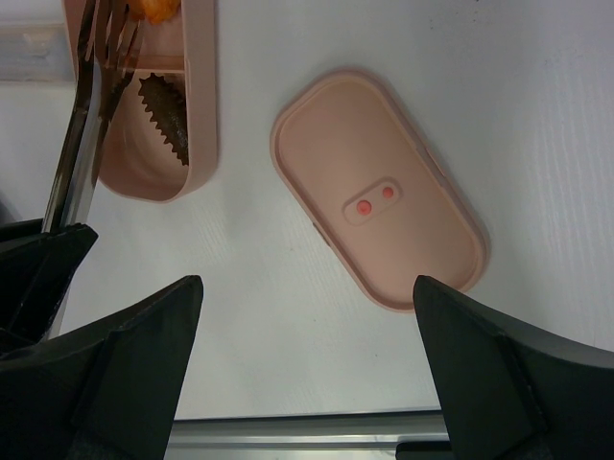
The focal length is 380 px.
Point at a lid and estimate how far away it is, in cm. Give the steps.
Position in the image: (374, 187)
Edges: (320, 232), (431, 158)
Span in pixels = √((431 − 320)² + (232 − 158)²) = 133 px
Real span ≈ 9.9 cm
Distance from the camera = focal length × real span / span in pixels = 380 × 9.9 / 133 = 28.3 cm
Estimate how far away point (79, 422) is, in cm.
7.1
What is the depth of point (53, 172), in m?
0.379
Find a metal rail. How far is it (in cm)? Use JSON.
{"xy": [307, 425], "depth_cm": 38.5}
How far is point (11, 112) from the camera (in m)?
0.370
